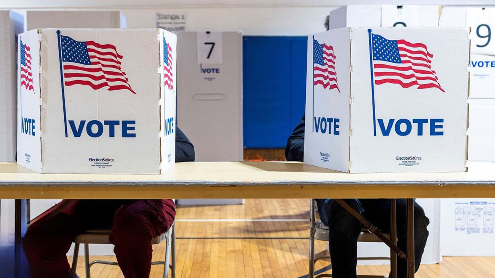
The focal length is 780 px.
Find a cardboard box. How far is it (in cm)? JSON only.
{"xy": [387, 100], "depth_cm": 239.2}
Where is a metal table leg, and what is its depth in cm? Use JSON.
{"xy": [411, 238], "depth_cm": 265.8}
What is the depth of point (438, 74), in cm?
239.6
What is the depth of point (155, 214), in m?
2.835
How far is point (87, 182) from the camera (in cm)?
226.3
